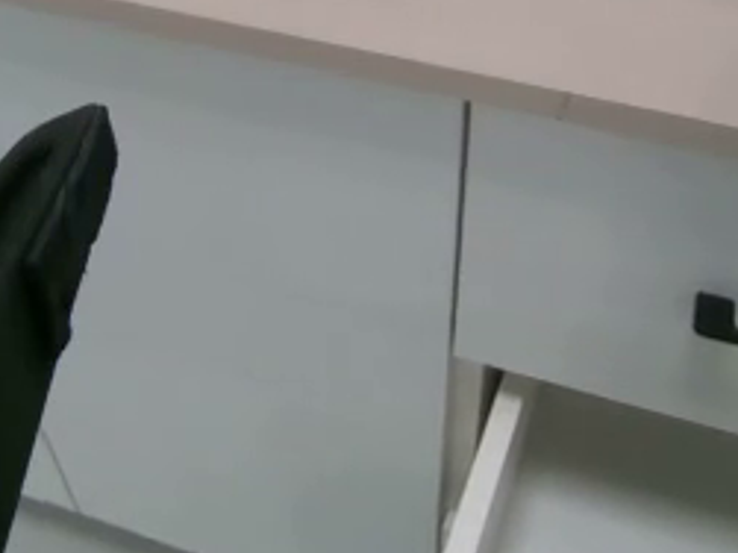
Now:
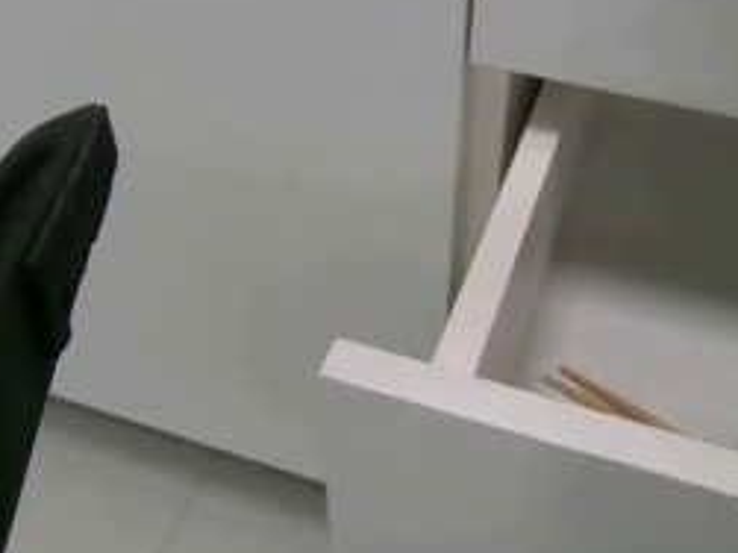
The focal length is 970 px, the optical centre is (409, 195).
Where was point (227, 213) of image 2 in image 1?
[262, 423]
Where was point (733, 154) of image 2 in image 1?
hidden
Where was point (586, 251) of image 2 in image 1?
[548, 457]
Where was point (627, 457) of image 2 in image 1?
out of view
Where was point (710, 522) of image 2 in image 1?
out of view
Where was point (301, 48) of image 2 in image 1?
[324, 333]
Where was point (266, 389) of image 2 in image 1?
[288, 537]
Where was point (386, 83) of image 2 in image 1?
[389, 361]
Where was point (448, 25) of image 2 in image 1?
[436, 332]
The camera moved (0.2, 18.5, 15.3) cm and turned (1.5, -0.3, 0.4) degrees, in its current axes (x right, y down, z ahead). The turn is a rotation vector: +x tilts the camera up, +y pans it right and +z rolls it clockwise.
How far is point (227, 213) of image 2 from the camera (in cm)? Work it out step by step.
In image 1: (262, 423)
Lens distortion: small
With the camera's turn undone = (262, 423) rotated by (-1.5, 0.3, -0.4) degrees = (268, 451)
Shift in y = 451 − 213 = 238 px
Pixels from centre = 451 − 195 = 256 px
Depth = (focal length × move down − pixels from centre × move ahead) / shift = (970 × 18.5 − 256 × 15.3) / 238 = (17945 − 3916.8) / 238 = 14028.2 / 238 = 58.9 cm
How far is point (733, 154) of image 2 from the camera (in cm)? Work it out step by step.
In image 1: hidden, so can't triangulate
Depth by eye ≈ 66.8 cm
